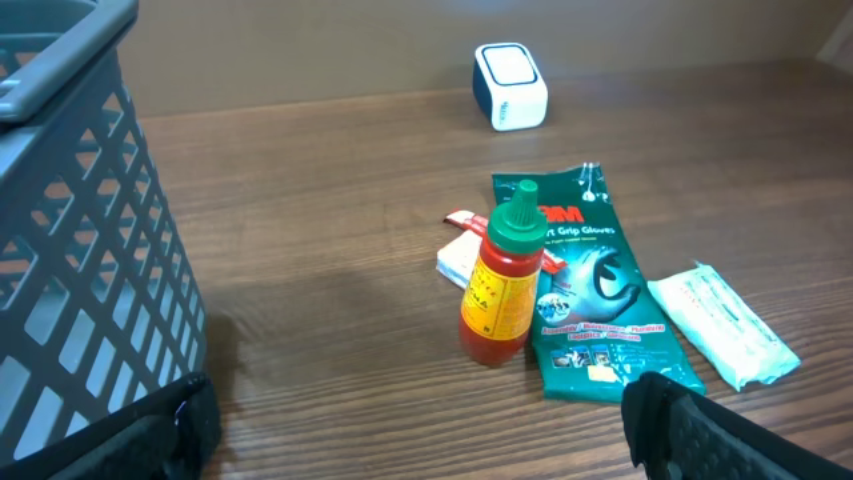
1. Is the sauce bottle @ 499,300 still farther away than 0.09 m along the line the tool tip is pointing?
yes
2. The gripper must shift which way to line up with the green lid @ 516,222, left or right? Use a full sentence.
To line up with the green lid @ 516,222, the gripper must shift right.
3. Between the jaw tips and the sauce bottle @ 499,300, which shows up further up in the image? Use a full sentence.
The sauce bottle @ 499,300 is further up in the image.
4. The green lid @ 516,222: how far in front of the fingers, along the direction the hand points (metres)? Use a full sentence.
The remaining forward travel before the fingers are even with the green lid @ 516,222 is 0.193 m.
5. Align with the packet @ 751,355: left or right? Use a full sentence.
For alignment with the packet @ 751,355, the direction of travel is right.
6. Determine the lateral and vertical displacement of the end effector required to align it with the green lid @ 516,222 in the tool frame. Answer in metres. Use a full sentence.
The sideways and vertical offset from the gripper's axis to the green lid @ 516,222 is 0.058 m to the right and 0.042 m down.
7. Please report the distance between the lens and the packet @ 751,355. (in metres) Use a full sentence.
The distance between the lens and the packet @ 751,355 is 0.366 m.
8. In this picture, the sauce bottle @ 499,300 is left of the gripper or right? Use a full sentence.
The sauce bottle @ 499,300 lies to the gripper's right.
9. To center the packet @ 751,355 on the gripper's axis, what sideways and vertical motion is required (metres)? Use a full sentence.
The sideways and vertical offset from the gripper's axis to the packet @ 751,355 is 0.276 m to the right and 0.176 m down.
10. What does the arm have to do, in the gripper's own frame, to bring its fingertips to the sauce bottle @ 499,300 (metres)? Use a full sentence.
In the end effector's own frame, reaching the sauce bottle @ 499,300 takes a move of 0.053 m to the right, 0.109 m down and 0.200 m forward.
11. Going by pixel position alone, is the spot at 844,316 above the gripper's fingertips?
Yes.
